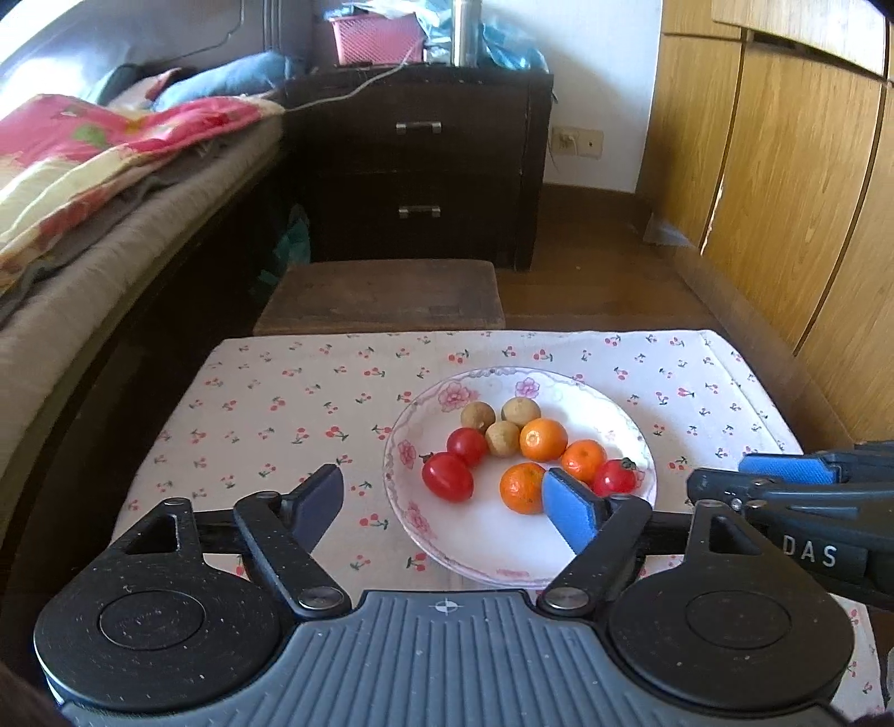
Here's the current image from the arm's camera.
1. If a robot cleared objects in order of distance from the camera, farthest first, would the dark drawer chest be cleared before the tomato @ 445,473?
yes
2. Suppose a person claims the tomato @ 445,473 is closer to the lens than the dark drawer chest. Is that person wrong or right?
right
